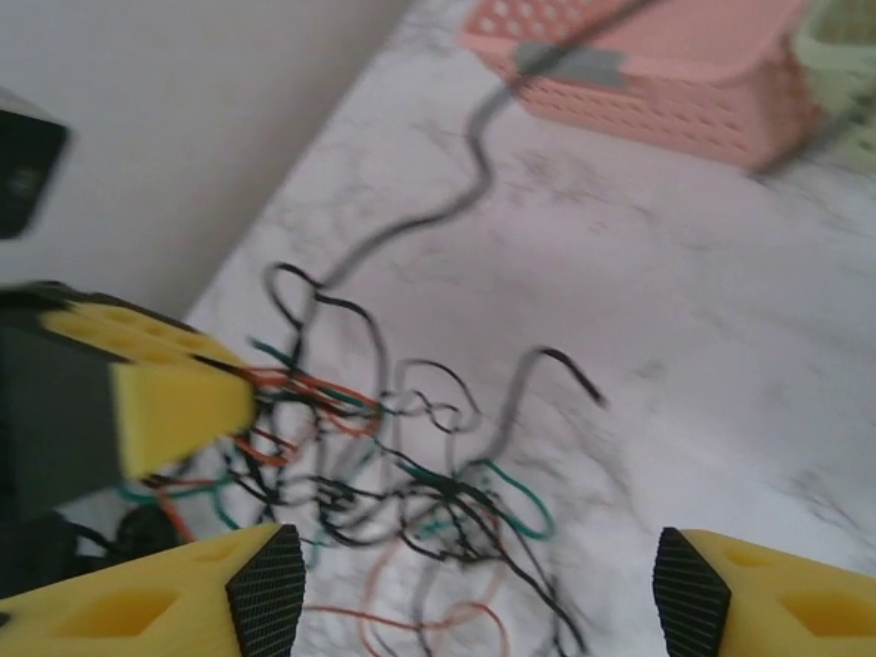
Operator: Could you check if the pink basket seen at column 699, row 76 is to the left or right of the green basket seen at column 860, row 31 in this image?
Robot: Left
Operator: moving the gripper 320 millimetres forward: do the fingertips end up past the green basket seen at column 860, row 31? (yes/no)
Robot: Yes
